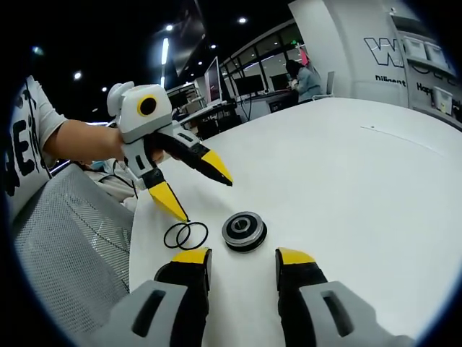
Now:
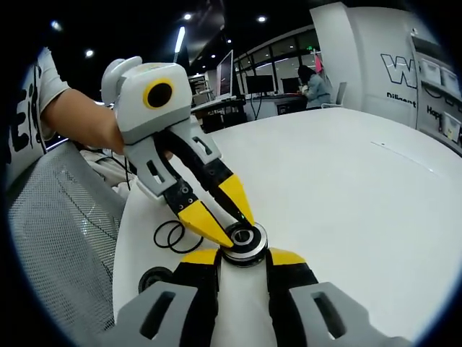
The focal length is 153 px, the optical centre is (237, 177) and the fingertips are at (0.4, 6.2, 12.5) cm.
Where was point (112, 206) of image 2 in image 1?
[121, 220]
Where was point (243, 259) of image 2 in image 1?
[242, 244]
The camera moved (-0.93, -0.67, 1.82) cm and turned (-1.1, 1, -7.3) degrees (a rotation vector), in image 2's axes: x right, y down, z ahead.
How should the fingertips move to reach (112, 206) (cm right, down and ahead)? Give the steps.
In image 1: (121, 220)
Lens distortion: too large to triangulate
Depth by eye ≈ 21.7 cm
Right of the camera ≈ -24.0 cm
Down from the camera ≈ 5.6 cm
Offset = (right, down, depth) − fingertips = (-24.0, 5.6, 21.7) − (0.4, 6.2, 12.5) = (-24.4, -0.6, 9.2) cm
If I closed now, would that point be between the fingertips? no
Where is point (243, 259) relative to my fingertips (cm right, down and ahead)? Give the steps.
In image 1: (242, 244)
Lens distortion: too large to triangulate
Depth by eye ≈ 10.8 cm
Right of the camera ≈ 0.5 cm
Down from the camera ≈ 6.5 cm
Offset = (right, down, depth) − fingertips = (0.5, 6.5, 10.8) − (0.4, 6.2, 12.5) = (0.1, 0.3, -1.7) cm
If I closed now, would that point be between the fingertips? yes
